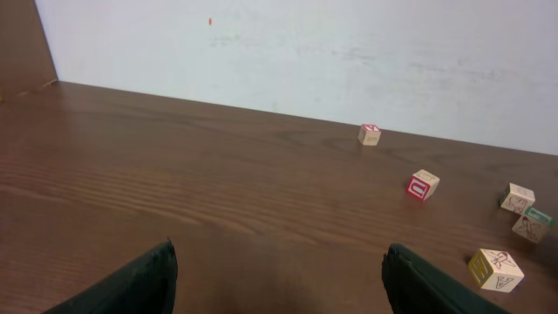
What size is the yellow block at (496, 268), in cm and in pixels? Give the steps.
True size: about 4.4 cm
Opposite edges: (479, 286), (509, 255)
Apparent size = sqrt((509 - 479)^2 + (286 - 255)^2) = 43 px
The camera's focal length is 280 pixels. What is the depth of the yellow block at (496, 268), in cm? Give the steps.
Distance from the camera = focal length * true size / apparent size = 280 * 4.4 / 43 = 28.7 cm
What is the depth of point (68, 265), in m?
0.264
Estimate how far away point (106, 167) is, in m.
0.396
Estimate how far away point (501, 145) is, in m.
0.600
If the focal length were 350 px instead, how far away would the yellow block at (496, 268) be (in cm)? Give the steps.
Distance from the camera = focal length * true size / apparent size = 350 * 4.4 / 43 = 35.8 cm
